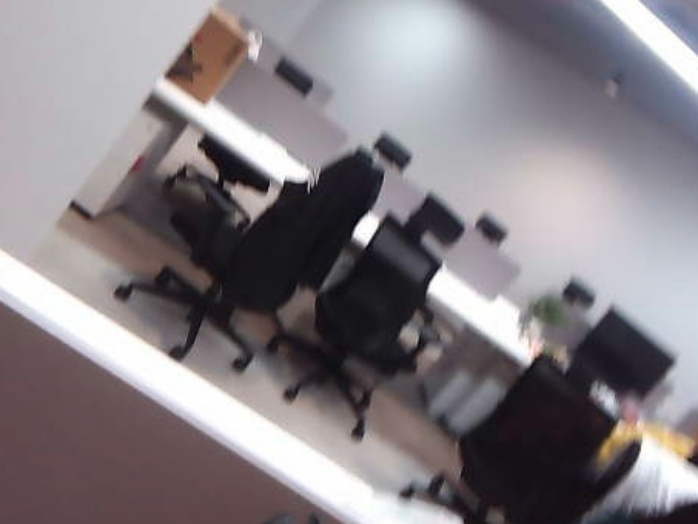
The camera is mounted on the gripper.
What's the distance from my viewpoint to the spot at pixel <563, 444> in m? Digits only.
Answer:
2.99
How much more depth does the spot at pixel <328, 51> have than the spot at pixel <170, 113> in m? Digits only.
Answer:
2.23
What distance separates the spot at pixel <667, 193> from the camera in m? Digits only.
Answer:
5.07
What's the depth of the spot at pixel <392, 193> in this frame in m? Digits only.
Answer:
3.94
Would you say the spot at pixel <281, 296> or the spot at pixel <218, 63> is farther from the camera?
Answer:
spot at pixel <218, 63>
What's the straight distance from the spot at pixel <563, 444> over to the spot at pixel <392, 193> in m? Digits only.
Answer:
1.64
